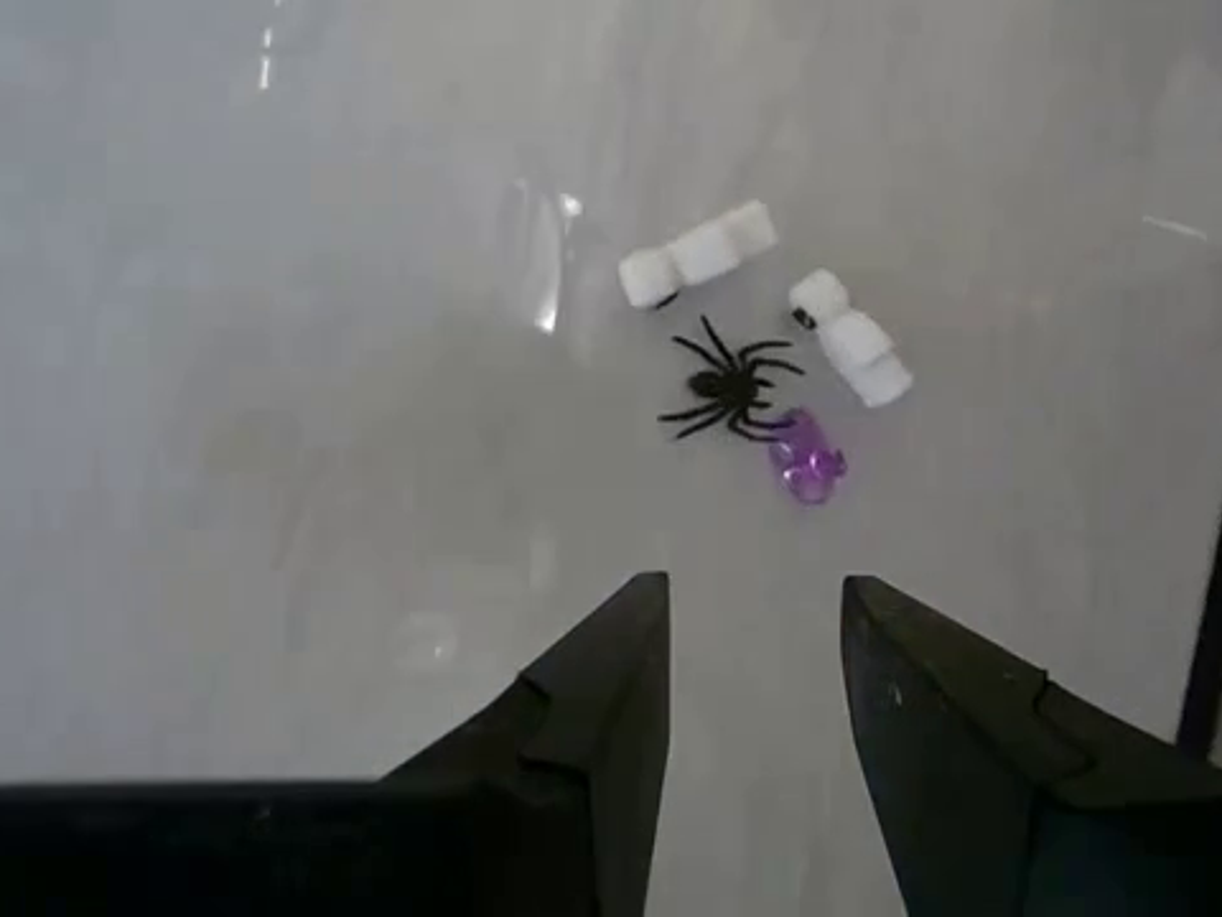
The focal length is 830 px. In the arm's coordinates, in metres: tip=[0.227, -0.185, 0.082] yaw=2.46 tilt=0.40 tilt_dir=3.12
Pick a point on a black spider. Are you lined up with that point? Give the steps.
Black spider: pixel (731, 383)
Spot straight below the gripper: (613, 511)
Offset right in the picture ≈ 0.029 m
Offset up in the picture ≈ 0.030 m
Picture right, in the arm's axes = (cos(yaw), sin(yaw)) = (cos(2.46), sin(2.46)) = (-0.777, 0.630)
Picture up, in the arm's axes = (-sin(yaw), cos(yaw)) = (-0.630, -0.777)
Move = offset right × picture right + offset up × picture up = 0.029 × (-0.777, 0.630) + 0.030 × (-0.630, -0.777) = (-0.041, -0.005) m
Target = tip + move = (0.227, -0.185) + (-0.041, -0.005) = (0.186, -0.190) m
Distance to move = √((-0.041)² + (-0.005)²) = 0.041 m
Lined up (within 0.02 m)? 0.041 ≥ 0.02, so no
